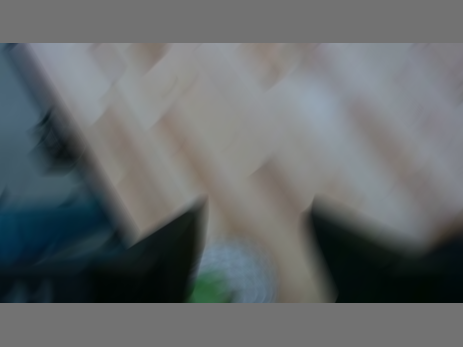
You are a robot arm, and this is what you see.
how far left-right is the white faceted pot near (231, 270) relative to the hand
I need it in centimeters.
About 1.4 centimetres to the left, I think.

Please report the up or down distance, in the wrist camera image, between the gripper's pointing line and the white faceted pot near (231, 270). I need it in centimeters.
Estimate: 12.6 centimetres down.

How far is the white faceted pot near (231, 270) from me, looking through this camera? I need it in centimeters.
It's roughly 24.7 centimetres from the lens.

